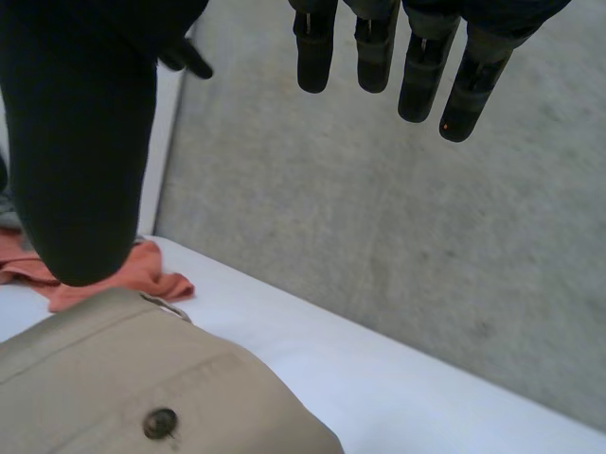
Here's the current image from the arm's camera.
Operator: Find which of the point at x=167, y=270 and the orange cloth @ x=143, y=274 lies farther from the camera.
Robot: The point at x=167, y=270.
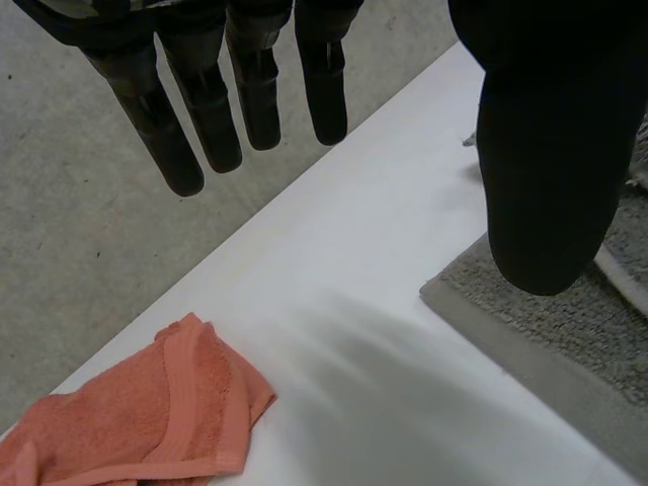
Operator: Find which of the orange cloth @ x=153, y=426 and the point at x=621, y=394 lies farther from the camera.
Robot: The orange cloth @ x=153, y=426.
